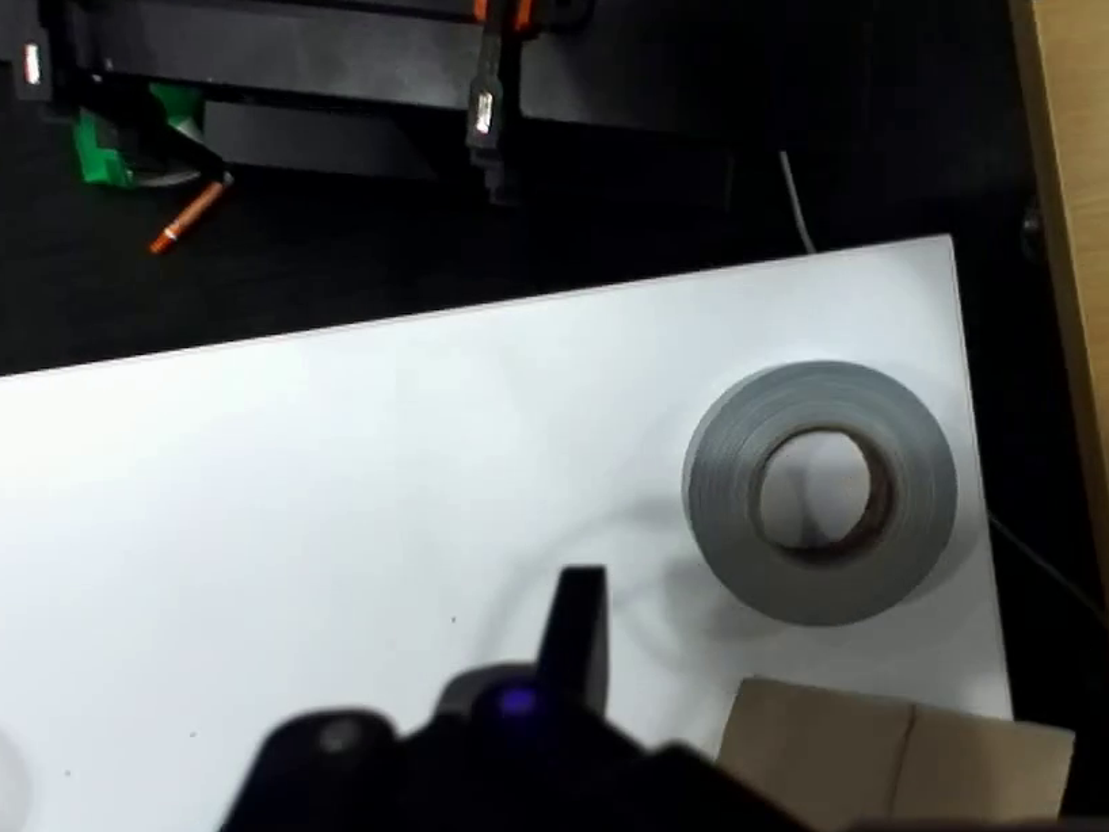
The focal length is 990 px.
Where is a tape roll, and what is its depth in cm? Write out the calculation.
Position in the image: (819, 587)
Endpoints: (683, 493), (956, 493)
Apparent size = 956 - 683 = 273 px
Physical size: about 15.5 cm
Distance from the camera = focal length * physical size / apparent size = 990 * 15.5 / 273 = 56.2 cm
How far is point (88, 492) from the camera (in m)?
0.536
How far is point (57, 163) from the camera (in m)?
1.278
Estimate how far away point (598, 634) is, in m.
0.137
